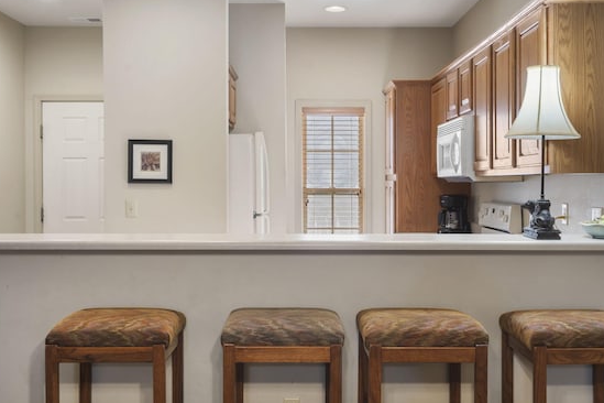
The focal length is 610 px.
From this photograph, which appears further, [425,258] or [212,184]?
[212,184]

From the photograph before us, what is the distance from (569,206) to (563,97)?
26.3 inches

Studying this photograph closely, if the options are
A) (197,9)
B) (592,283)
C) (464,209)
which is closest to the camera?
(592,283)

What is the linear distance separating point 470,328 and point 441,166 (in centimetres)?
246

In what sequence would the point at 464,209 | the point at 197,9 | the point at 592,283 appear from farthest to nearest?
the point at 464,209 > the point at 197,9 > the point at 592,283

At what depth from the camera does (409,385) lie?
2498 millimetres

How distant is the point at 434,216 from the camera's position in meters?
5.00

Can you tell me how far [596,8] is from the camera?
2.59m

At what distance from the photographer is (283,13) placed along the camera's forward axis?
4.76 meters

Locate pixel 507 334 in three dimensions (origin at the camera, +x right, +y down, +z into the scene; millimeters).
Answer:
(791, 510, 2356)

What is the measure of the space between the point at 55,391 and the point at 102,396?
44cm

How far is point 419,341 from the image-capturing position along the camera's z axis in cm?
208

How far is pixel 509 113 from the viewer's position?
3.16m

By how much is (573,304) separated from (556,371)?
0.28m

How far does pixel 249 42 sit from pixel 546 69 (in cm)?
275

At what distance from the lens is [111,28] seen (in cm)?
372

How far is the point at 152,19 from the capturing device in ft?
12.2

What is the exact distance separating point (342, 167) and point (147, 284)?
3.46 m

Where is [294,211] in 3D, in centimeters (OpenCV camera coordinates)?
(-7, 10, 564)

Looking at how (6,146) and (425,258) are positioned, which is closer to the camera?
(425,258)

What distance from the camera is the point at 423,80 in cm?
500

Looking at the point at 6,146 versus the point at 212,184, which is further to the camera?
the point at 6,146

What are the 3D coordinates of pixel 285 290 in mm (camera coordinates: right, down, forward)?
(-67, 360, 2489)
